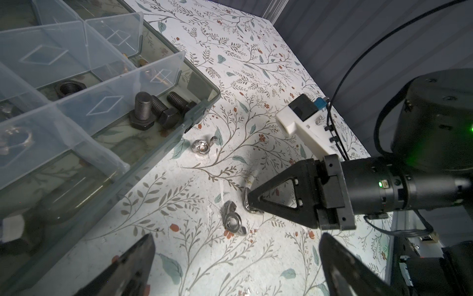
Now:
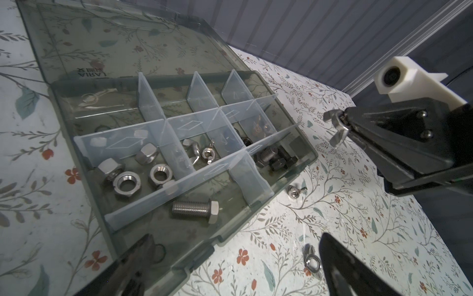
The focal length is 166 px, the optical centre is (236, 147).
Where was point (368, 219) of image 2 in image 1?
[297, 147]
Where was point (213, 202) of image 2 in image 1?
[8, 220]
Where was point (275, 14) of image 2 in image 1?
out of view
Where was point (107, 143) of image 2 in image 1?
out of view
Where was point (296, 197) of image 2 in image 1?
[206, 152]
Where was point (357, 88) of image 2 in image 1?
[276, 11]
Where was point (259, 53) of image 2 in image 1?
out of view
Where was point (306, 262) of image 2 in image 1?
[225, 224]
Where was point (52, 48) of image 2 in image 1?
out of view
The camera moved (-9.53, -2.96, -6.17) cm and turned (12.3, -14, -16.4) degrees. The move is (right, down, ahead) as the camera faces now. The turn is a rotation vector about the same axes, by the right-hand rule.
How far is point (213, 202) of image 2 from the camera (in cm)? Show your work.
Match in image 1: (8, 220)
Lens distortion: small, but non-square pixels can throw off triangulation
Estimated depth ≈ 18.8 cm
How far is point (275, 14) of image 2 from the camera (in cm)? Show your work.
Match in image 1: out of view, so can't triangulate
Estimated depth ≈ 43.0 cm
